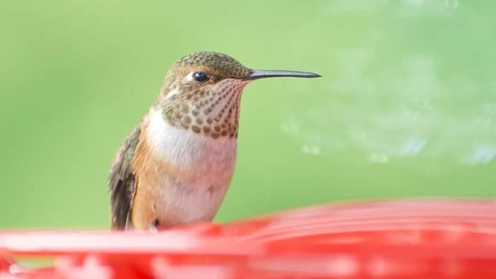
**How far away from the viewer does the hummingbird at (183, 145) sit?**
252 millimetres

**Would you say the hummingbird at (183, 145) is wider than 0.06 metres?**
No

